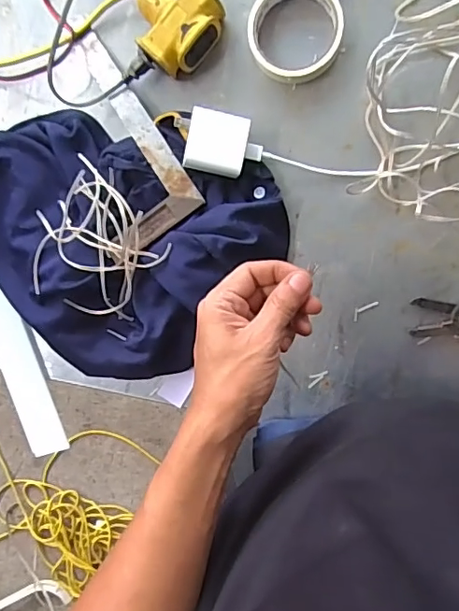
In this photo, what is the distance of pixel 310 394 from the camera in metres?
0.565

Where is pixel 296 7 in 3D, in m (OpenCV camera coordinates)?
(0.066, -0.295, 0.519)

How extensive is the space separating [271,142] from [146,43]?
0.517 ft

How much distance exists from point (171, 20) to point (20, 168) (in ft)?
0.729

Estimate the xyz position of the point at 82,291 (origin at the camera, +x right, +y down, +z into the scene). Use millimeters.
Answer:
(-156, -14, 552)

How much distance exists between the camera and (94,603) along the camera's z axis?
1.124 ft

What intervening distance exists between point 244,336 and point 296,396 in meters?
0.226

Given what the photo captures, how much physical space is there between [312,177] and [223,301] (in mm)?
226

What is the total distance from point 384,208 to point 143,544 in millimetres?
381

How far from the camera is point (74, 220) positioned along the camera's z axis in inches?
21.72

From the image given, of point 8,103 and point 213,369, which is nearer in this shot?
point 213,369

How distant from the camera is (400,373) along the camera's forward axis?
0.545 meters

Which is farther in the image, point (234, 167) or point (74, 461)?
point (74, 461)

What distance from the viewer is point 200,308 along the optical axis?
387 mm

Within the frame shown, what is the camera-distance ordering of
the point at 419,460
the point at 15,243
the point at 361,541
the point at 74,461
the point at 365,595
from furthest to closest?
the point at 74,461
the point at 15,243
the point at 419,460
the point at 361,541
the point at 365,595

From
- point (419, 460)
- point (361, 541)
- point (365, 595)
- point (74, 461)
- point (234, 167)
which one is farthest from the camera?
point (74, 461)

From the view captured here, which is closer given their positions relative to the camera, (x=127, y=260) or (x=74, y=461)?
(x=127, y=260)

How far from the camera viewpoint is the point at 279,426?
0.531 metres

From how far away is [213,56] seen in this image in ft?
1.807

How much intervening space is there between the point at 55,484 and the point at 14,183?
118.8cm

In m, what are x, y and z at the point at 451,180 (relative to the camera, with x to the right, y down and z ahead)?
(0.215, -0.121, 0.513)

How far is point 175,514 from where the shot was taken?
1.159ft

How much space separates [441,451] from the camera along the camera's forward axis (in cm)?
35.8
